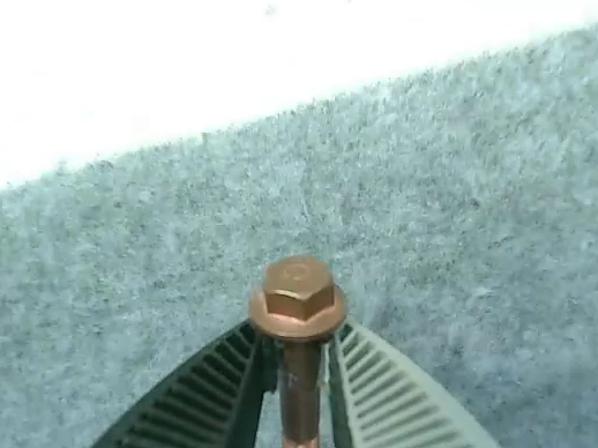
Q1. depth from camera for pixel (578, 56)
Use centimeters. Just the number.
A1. 16.6

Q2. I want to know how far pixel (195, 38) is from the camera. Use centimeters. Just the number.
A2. 17.8

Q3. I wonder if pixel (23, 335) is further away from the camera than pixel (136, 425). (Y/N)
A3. Y

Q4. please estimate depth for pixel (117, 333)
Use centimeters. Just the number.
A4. 19.4

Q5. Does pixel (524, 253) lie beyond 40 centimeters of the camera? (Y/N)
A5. N

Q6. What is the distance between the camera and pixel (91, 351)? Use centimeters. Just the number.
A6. 19.6

